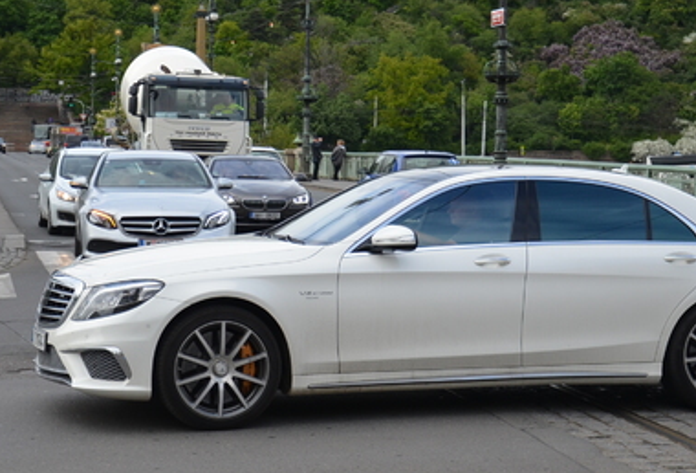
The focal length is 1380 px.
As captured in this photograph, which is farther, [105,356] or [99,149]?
[99,149]

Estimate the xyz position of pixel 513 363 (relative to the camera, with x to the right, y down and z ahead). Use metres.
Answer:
(0.94, 0.72, 7.80)

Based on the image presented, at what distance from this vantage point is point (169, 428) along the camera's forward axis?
24.6 ft

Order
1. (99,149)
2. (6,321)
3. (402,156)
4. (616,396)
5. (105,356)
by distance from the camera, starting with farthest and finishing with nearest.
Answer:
1. (402,156)
2. (99,149)
3. (6,321)
4. (616,396)
5. (105,356)

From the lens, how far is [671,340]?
8.03 m

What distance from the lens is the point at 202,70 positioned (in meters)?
35.4

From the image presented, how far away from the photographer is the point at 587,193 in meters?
8.13

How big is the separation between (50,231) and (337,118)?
5391cm

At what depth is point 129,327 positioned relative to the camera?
725cm

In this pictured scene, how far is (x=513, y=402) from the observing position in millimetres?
8396

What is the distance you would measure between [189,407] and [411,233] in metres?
1.51

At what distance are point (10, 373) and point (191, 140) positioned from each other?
23597 millimetres

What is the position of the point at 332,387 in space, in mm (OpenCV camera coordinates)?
(-85, 824, 7535)

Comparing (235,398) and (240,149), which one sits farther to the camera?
(240,149)

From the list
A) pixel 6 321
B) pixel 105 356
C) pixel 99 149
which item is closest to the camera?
pixel 105 356

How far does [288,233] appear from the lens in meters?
8.31

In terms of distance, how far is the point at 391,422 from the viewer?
7.73 metres

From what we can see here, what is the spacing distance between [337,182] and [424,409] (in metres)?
44.8

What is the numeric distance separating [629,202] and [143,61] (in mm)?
34601

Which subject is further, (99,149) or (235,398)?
(99,149)

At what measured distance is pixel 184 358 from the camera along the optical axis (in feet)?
24.0

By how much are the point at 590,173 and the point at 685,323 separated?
3.43 ft

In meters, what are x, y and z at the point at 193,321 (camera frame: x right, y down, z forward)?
(-0.82, 0.45, 7.33)
